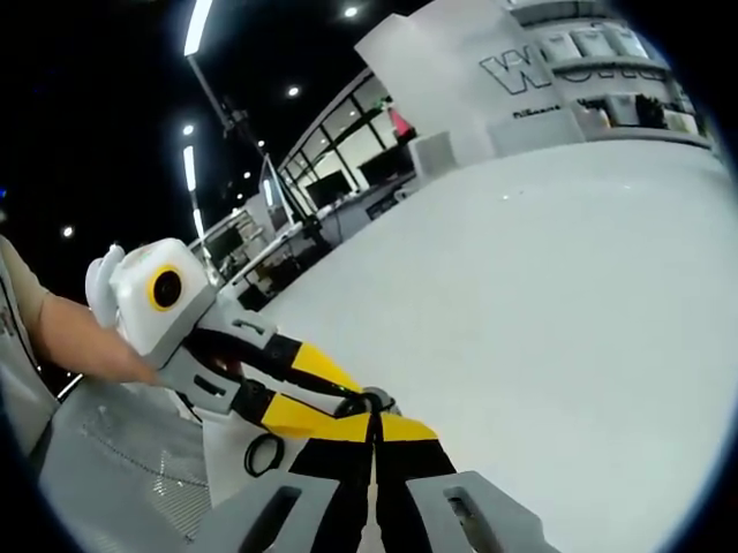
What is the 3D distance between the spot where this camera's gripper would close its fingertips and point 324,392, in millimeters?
39

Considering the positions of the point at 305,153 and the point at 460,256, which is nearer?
the point at 460,256

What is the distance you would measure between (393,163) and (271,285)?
2.166m

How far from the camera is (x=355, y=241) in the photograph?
0.630 m

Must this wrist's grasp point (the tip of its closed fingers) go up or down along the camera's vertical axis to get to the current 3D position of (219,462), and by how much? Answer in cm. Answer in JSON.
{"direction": "down", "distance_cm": 10.4}

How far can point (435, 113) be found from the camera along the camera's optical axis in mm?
1810

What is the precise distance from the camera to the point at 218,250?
275.7 centimetres

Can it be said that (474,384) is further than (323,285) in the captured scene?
No

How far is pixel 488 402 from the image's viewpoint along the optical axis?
116 mm

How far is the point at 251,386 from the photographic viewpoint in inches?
4.87

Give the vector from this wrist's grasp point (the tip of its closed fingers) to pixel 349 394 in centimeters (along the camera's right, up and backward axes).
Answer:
(-1.7, 0.1, -1.4)

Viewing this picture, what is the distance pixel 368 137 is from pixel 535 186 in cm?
330.7

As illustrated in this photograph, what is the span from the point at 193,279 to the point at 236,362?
74 millimetres

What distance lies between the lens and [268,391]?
0.124 m

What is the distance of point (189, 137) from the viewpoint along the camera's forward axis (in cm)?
172.9

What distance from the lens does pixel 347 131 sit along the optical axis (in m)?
3.046

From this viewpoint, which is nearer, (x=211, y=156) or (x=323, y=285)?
(x=323, y=285)

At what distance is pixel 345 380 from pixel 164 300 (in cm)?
12.5

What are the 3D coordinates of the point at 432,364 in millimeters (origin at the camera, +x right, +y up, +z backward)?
(43, -50, -164)

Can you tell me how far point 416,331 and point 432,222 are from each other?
29.7 cm

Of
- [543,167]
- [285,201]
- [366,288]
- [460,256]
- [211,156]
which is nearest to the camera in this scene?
[460,256]

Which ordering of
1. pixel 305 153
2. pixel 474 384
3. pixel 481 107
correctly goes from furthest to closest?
pixel 305 153, pixel 481 107, pixel 474 384

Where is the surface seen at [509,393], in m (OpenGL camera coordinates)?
(0.077, -0.056, -0.113)

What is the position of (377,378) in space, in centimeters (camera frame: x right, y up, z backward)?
(0.5, -6.5, -17.9)

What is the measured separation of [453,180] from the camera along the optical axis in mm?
761

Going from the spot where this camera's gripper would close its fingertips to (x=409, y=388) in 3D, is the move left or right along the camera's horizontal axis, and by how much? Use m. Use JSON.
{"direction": "right", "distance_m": 0.022}

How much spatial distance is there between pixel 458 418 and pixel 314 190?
2531 millimetres
